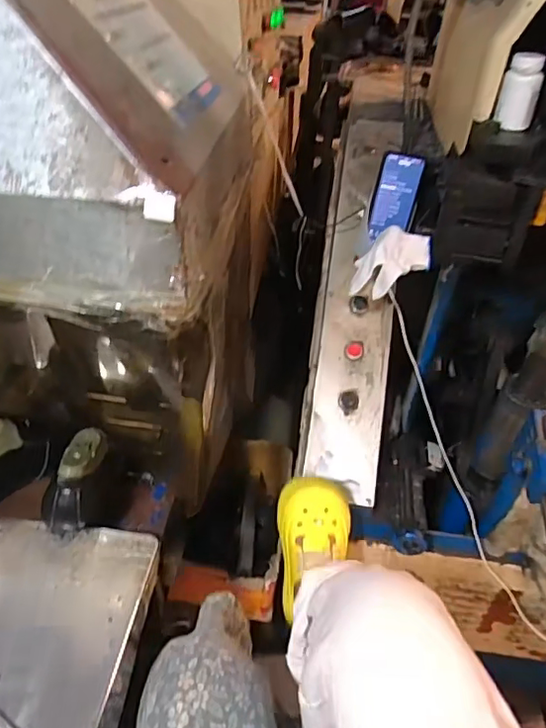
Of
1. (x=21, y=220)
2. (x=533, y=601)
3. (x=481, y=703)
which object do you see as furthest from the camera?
(x=533, y=601)

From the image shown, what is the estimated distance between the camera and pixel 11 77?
1.812 ft

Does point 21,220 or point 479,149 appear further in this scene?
point 479,149

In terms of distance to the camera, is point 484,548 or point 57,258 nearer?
point 57,258

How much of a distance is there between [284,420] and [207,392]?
79.0 centimetres

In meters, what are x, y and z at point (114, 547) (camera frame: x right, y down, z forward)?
(-0.206, 0.238, 0.730)

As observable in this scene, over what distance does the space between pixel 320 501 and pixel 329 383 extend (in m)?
0.237

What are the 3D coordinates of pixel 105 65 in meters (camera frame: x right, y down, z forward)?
(-0.178, -0.316, 0.596)

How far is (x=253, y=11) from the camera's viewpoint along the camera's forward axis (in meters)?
1.025

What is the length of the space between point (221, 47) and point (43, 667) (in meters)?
0.916

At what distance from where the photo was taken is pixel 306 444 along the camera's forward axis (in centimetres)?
100.5

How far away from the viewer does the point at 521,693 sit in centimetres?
126.9

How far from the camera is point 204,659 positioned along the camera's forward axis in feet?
1.810

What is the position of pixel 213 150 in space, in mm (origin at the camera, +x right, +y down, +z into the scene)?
(-76, -271, 714)

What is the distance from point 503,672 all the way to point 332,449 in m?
0.715

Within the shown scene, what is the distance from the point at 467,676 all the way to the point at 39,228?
58.3cm

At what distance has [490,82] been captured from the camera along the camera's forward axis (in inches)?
30.10

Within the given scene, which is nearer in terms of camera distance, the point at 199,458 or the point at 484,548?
the point at 199,458

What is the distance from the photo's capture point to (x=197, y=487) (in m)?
0.882

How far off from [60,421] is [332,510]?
1.507 feet

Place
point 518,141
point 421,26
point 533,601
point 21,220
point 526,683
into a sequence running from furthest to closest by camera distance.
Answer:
point 421,26
point 526,683
point 533,601
point 518,141
point 21,220

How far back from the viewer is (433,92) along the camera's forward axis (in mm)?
1177

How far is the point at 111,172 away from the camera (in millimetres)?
575
